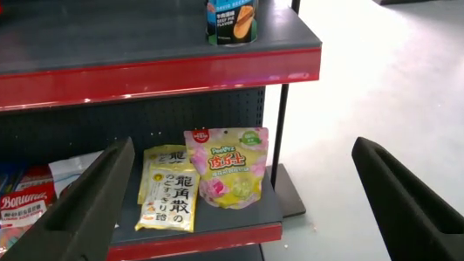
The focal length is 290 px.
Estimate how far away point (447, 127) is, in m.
1.779
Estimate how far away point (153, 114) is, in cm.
77.6
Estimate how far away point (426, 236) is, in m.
0.081
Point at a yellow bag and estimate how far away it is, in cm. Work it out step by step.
Location: (173, 183)
Opposite edges: (147, 195), (195, 200)
Apparent span = √((195 - 147)² + (200 - 195)²) = 48 px
Physical span ≈ 11.9 cm
Distance = focal length · physical span / apparent span = 290 · 11.9 / 48 = 71.9 cm
